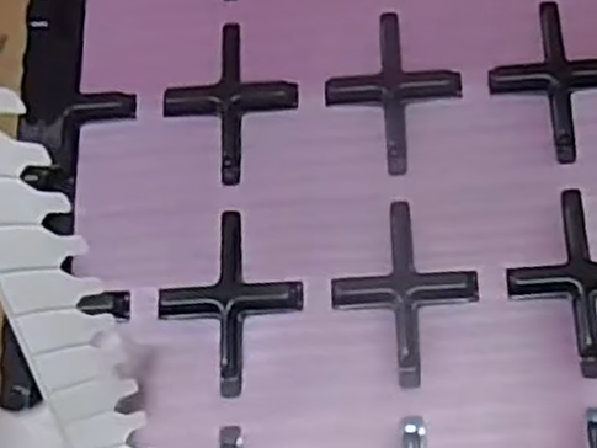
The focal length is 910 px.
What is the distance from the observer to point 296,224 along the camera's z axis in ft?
1.450

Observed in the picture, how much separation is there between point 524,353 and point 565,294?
0.034 meters

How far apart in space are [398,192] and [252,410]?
0.125m

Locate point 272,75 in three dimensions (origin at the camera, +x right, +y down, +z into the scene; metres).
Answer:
(-0.011, -0.074, 0.468)

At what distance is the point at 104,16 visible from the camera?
0.490 m

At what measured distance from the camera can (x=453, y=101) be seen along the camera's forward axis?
17.73 inches

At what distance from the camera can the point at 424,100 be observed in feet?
1.482

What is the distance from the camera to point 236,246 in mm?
441

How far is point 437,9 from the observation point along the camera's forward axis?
1.545ft

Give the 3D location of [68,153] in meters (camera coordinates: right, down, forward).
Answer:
(-0.113, -0.034, 0.466)

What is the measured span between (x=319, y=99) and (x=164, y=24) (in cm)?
9.2

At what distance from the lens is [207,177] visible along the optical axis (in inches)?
17.95

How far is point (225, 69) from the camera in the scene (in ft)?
1.542

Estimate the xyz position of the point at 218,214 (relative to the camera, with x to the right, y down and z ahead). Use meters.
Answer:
(-0.037, -0.004, 0.448)

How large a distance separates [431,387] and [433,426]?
0.018 meters

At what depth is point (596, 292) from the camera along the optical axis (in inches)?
16.08
